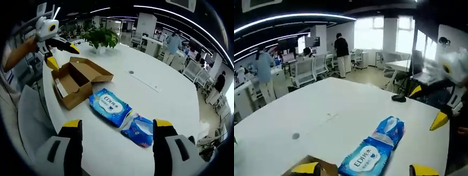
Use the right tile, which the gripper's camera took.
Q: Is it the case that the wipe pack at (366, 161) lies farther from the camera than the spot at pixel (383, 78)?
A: No
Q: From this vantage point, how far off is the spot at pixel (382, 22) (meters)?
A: 4.135 m
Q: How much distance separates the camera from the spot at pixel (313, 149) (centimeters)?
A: 37.4 cm
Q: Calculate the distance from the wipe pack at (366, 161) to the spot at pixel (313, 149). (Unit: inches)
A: 8.6 in
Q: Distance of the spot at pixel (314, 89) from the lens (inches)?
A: 37.1 in
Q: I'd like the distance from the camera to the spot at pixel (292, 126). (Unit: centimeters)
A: 50.9 cm
